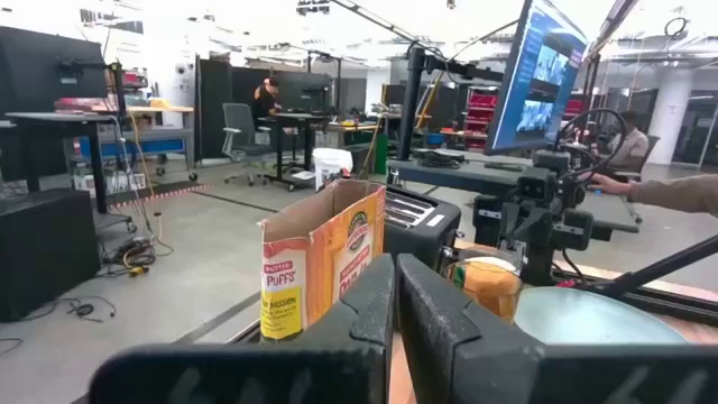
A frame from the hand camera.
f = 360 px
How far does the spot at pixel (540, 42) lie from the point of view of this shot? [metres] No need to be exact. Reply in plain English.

Somewhere near 1.0 m.

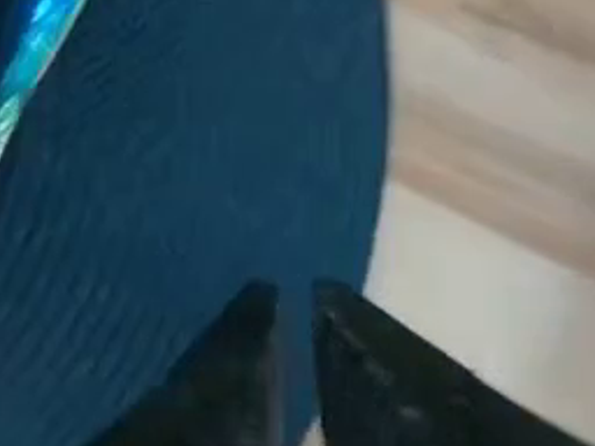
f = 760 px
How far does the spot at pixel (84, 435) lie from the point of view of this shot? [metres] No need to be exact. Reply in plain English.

Somewhere near 0.2 m.

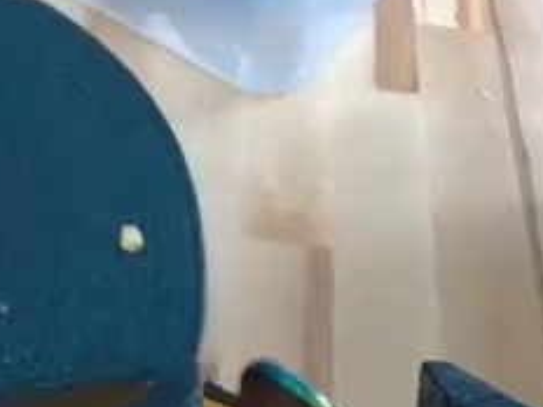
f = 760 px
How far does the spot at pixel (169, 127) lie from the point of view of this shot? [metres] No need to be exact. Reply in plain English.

Somewhere near 0.4 m.

